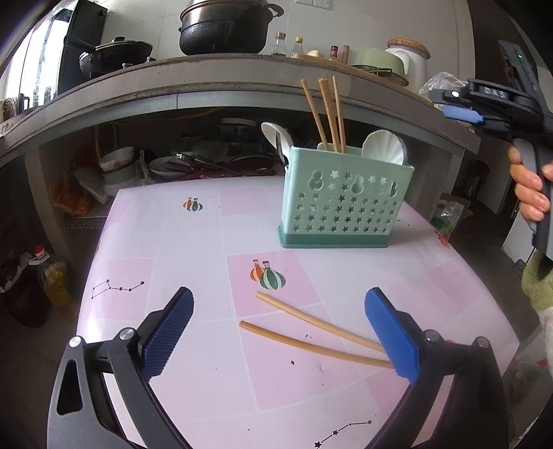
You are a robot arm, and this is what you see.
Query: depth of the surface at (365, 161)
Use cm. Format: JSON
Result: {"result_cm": 24.0}
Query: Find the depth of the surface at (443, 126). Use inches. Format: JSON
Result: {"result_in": 16.6}
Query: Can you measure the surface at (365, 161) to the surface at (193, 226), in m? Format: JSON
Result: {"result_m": 0.271}
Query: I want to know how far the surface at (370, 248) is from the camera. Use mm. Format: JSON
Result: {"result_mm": 320}
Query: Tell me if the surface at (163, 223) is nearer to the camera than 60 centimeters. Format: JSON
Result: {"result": true}
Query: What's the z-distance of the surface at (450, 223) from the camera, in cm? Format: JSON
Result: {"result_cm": 70.1}
